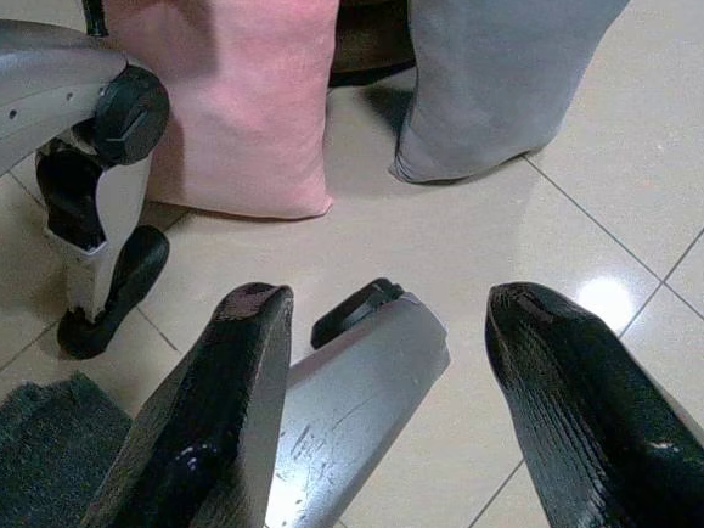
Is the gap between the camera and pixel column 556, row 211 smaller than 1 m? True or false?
true
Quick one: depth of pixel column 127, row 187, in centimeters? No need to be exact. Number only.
47
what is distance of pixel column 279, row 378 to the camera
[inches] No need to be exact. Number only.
4
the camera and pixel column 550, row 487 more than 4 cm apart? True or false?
true
